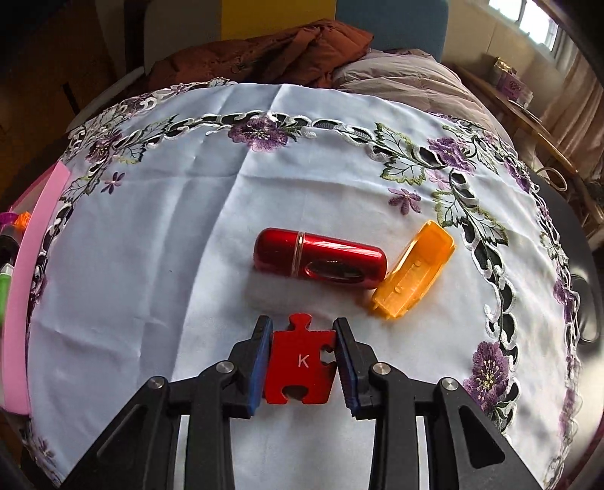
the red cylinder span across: 23 mm
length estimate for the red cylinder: 70 mm
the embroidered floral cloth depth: 123 mm
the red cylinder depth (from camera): 116 mm
